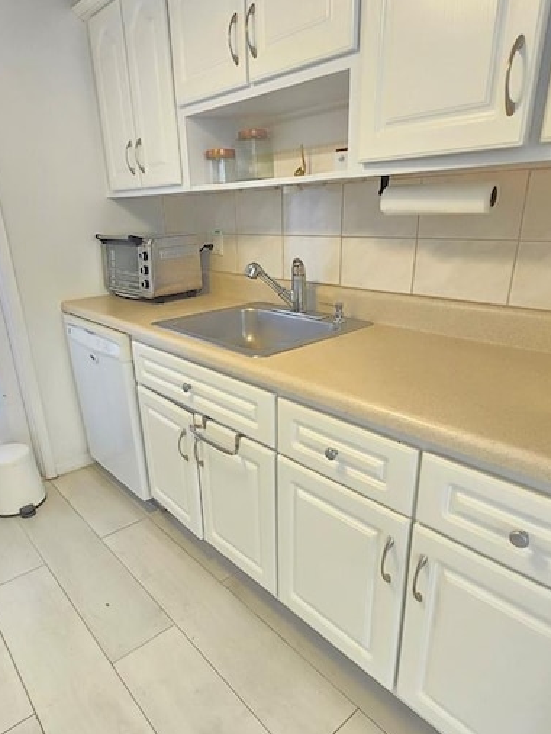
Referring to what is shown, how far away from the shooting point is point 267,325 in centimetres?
195

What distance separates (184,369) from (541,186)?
1107 mm

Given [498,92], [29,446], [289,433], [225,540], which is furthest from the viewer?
[29,446]

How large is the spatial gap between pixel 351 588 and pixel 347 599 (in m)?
0.05

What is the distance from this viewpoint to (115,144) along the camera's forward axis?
2073mm

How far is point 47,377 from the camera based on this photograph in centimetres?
224

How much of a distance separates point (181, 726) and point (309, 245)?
163 centimetres

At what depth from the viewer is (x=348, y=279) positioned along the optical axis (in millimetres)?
1761

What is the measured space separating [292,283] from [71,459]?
5.00 feet

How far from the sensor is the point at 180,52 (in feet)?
5.31

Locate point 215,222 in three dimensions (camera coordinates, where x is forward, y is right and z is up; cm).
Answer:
(225, -30, 67)

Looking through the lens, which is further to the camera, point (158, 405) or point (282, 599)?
point (158, 405)

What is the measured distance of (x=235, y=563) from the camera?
1572 mm

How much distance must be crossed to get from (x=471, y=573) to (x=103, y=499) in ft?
5.78

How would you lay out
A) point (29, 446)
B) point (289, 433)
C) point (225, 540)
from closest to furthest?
1. point (289, 433)
2. point (225, 540)
3. point (29, 446)

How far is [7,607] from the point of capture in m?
1.56

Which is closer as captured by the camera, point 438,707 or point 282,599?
point 438,707

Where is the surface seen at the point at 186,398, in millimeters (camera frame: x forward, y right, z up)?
(1567, -310, -113)

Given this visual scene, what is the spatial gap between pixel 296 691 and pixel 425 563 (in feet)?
2.13

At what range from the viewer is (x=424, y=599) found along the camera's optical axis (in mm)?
1040

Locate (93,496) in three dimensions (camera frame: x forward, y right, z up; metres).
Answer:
(2.20, -0.91, -0.65)

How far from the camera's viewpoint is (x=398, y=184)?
4.32 feet

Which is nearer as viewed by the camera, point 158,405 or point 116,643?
point 116,643
